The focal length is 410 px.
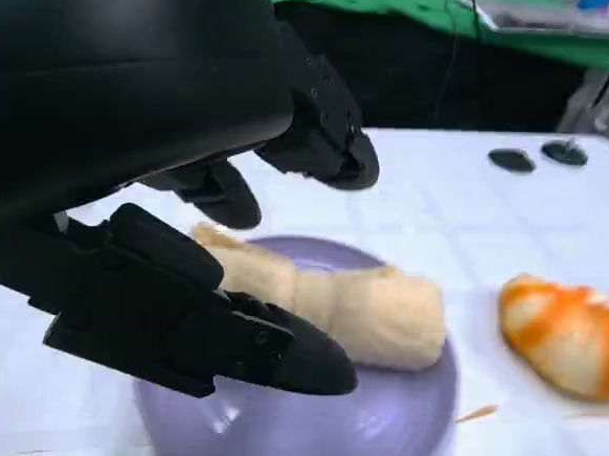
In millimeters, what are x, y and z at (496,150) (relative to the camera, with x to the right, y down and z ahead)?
(249, -102, 537)

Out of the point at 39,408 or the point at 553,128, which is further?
the point at 553,128

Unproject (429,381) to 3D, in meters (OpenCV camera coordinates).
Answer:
(0.078, 0.096, 0.256)

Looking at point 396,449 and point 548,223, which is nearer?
point 396,449

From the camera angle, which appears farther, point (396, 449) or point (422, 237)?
point (422, 237)

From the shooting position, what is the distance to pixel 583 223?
429mm

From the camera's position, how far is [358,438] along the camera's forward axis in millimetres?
233

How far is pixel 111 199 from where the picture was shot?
403 mm

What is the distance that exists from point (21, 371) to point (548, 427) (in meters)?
0.332

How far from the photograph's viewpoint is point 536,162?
52.4 cm

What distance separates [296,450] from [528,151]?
0.496 metres

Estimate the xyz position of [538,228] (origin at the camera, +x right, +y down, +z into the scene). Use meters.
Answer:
(0.236, 0.000, 0.416)

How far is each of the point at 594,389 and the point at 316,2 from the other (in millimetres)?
660

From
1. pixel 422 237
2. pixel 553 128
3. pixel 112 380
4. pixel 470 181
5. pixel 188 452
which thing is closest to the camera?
pixel 188 452

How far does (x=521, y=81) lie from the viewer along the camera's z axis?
755 millimetres

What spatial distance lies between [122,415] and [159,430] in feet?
0.105

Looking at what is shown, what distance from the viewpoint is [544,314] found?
0.286 m

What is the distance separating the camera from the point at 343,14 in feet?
2.266

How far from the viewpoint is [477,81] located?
75.5cm

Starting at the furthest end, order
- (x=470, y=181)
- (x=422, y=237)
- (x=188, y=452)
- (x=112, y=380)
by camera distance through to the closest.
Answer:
(x=470, y=181), (x=422, y=237), (x=112, y=380), (x=188, y=452)

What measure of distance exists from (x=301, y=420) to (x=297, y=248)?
13.6 cm

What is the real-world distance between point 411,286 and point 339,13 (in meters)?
0.588

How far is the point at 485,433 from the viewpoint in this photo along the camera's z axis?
24.8cm
